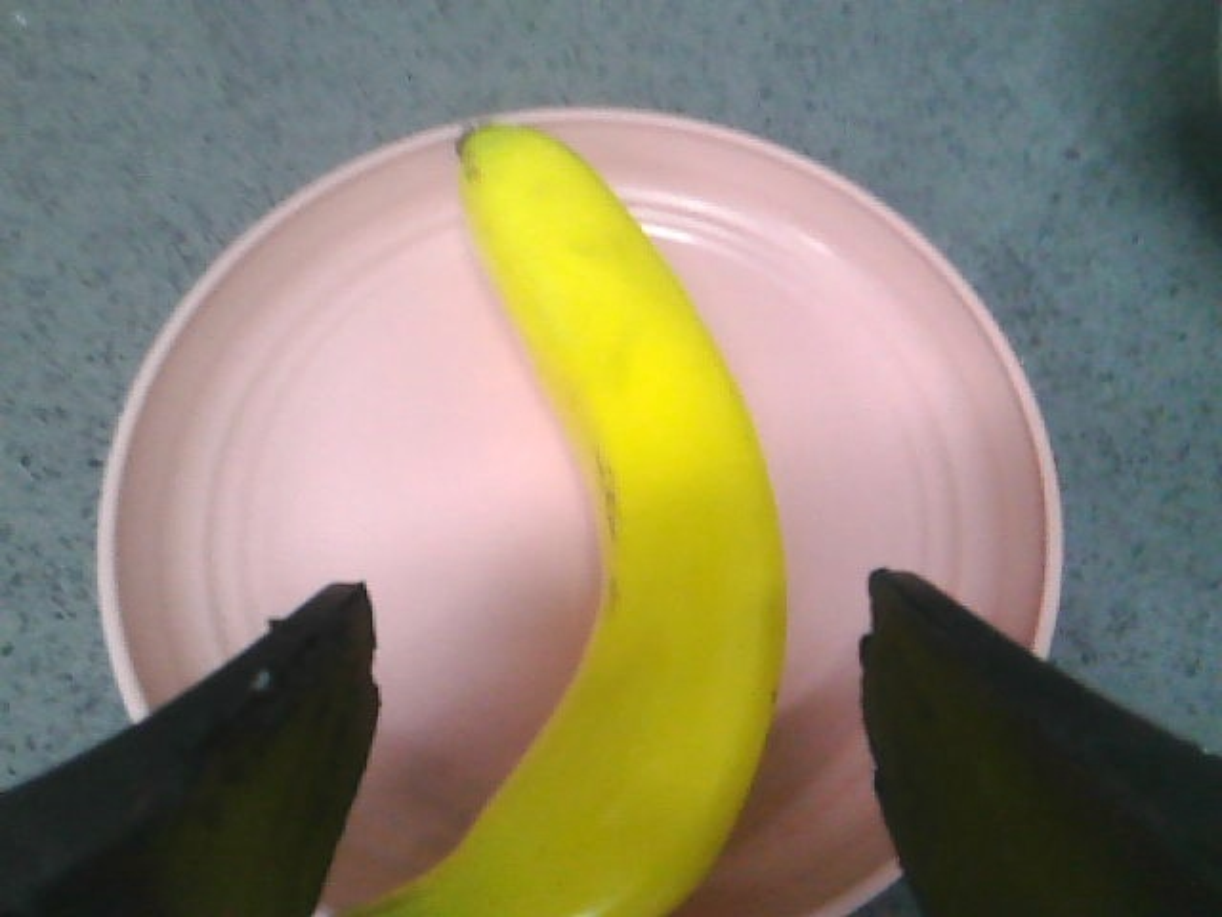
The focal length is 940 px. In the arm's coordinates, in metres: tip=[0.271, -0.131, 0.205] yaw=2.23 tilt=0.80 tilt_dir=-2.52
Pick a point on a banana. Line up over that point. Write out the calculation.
Banana: at (613, 816)
Spot straight below the gripper: (586, 737)
Offset right in the image ~ 0.004 m
Offset up in the image ~ -0.012 m
Image right, in the arm's axes = (cos(yaw), sin(yaw)) = (cos(2.23), sin(2.23)) = (-0.612, 0.790)
Image up, in the arm's axes = (-sin(yaw), cos(yaw)) = (-0.790, -0.612)
Move = offset right * image right + offset up * image up = 0.004 * (-0.612, 0.790) + (-0.012) * (-0.790, -0.612) = (0.007, 0.011) m
Goal = tip + move = (0.271, -0.131) + (0.007, 0.011) = (0.278, -0.120) m
Length of the move = sqrt(0.007**2 + 0.011**2) = 0.013 m
Lined up before moving (within 0.02 m)? 0.013 < 0.02, so yes
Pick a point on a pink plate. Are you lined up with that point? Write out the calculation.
Pink plate: at (337, 419)
Spot straight below the gripper: (586, 737)
Offset right in the image ~ -0.060 m
Offset up in the image ~ 0.076 m
Image right, in the arm's axes = (cos(yaw), sin(yaw)) = (cos(2.23), sin(2.23)) = (-0.612, 0.790)
Image up, in the arm's axes = (-sin(yaw), cos(yaw)) = (-0.790, -0.612)
Move = offset right * image right + offset up * image up = -0.060 * (-0.612, 0.790) + 0.076 * (-0.790, -0.612) = (-0.023, -0.094) m
Goal = tip + move = (0.271, -0.131) + (-0.023, -0.094) = (0.248, -0.225) m
Length of the move = sqrt((-0.023)**2 + (-0.094)**2) = 0.097 m
Lined up (within 0.02 m)? 0.097 >= 0.02, so no
